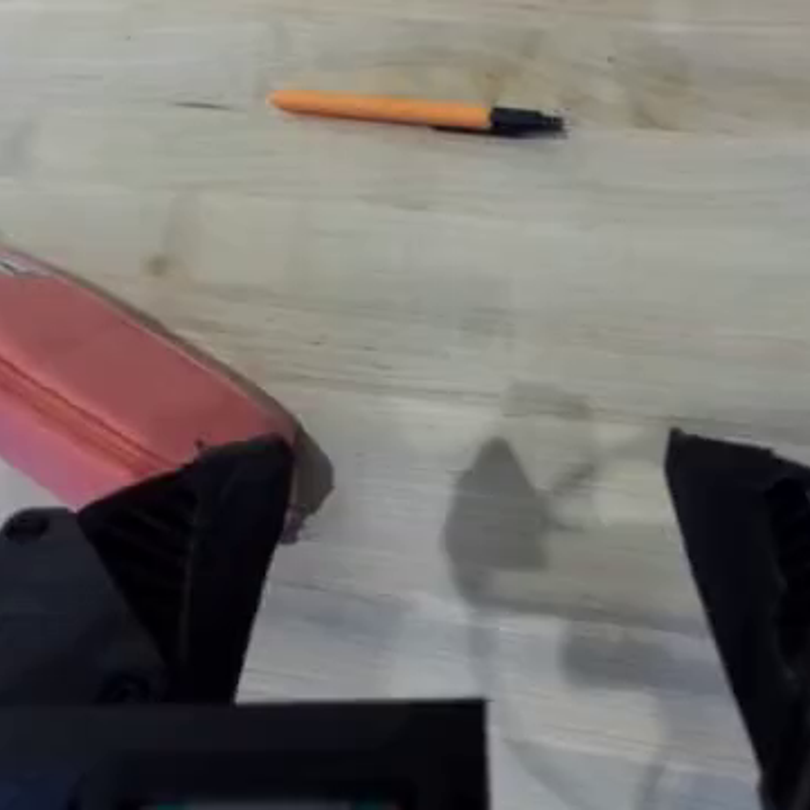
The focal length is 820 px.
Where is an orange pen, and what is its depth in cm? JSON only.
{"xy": [455, 115], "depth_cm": 38.4}
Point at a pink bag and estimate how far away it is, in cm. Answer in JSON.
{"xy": [95, 403], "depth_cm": 32.3}
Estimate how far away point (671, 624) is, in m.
0.361
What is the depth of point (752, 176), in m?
0.371
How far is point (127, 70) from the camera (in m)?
0.429
